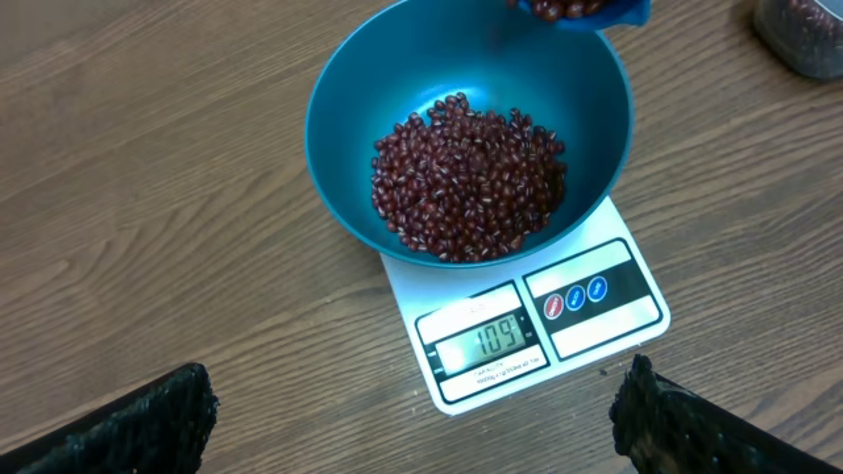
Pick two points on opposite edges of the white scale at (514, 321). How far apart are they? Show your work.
Physical size ≈ 15.3 cm
Opposite edges: (409, 338), (641, 254)
Size in the image = √((641 - 409)² + (338 - 254)²) = 247 px
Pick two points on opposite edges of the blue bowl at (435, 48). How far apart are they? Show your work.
Physical size ≈ 16.6 cm
Opposite edges: (304, 134), (631, 134)
Size in the image = 631 - 304 = 327 px
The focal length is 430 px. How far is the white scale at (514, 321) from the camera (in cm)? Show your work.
Depth = focal length · physical size / size in the image = 430 · 15.3 / 247 = 26.6 cm
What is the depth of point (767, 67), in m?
0.312
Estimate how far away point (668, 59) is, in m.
0.326
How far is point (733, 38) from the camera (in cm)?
32.4
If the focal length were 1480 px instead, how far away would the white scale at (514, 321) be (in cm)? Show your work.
Depth = focal length · physical size / size in the image = 1480 · 15.3 / 247 = 91.7 cm
